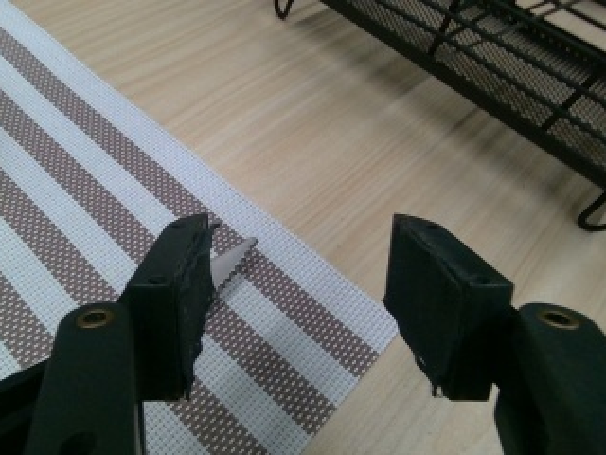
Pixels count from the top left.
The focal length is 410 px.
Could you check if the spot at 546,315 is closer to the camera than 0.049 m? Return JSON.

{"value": false}

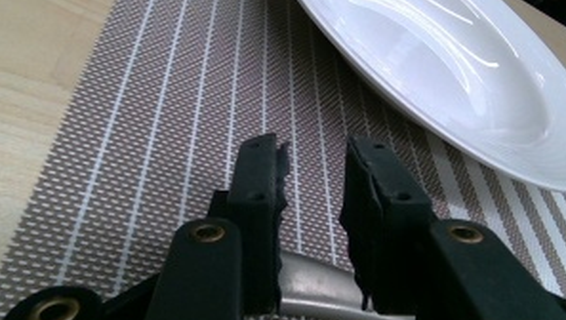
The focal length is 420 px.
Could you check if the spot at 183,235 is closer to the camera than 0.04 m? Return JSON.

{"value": false}

